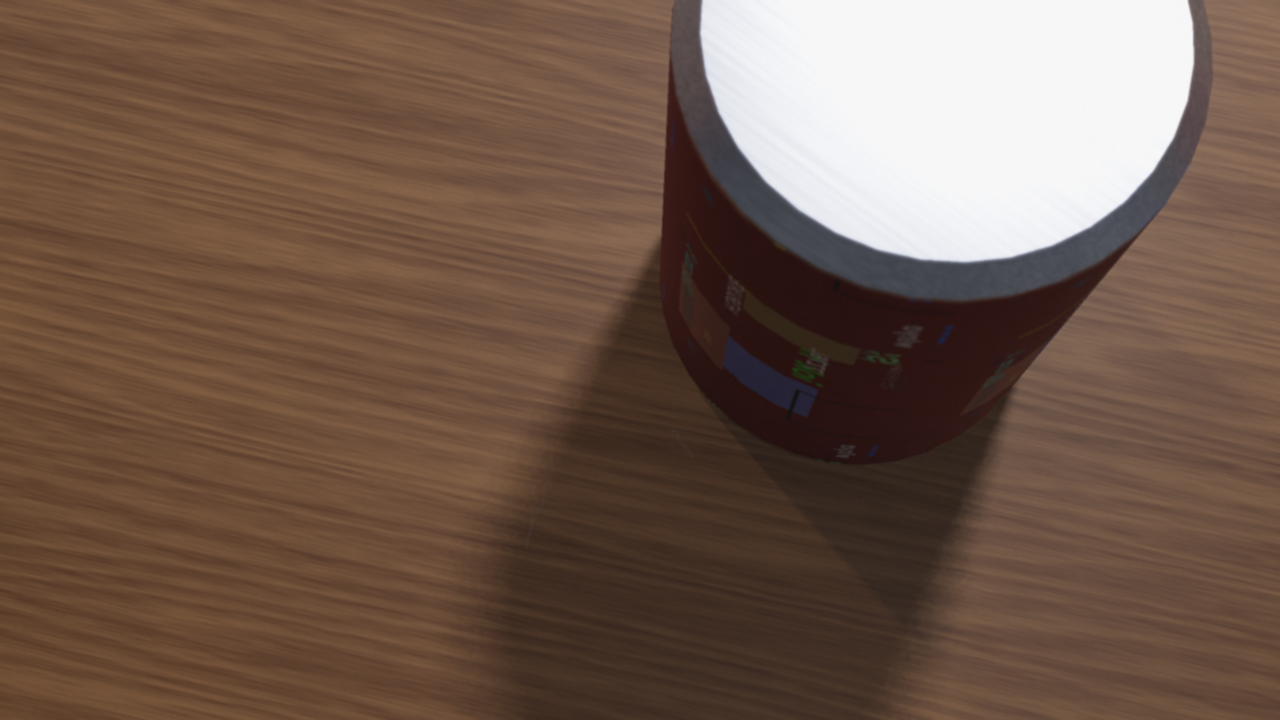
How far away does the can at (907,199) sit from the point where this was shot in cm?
22.0 cm

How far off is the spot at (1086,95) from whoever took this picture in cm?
22.4 cm

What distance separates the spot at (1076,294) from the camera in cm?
23.8 cm

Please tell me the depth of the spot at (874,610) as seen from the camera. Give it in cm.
31.6 cm

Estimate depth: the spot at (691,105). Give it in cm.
22.7 cm

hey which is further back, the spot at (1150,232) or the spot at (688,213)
the spot at (1150,232)

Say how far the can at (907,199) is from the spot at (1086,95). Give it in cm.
2.9 cm

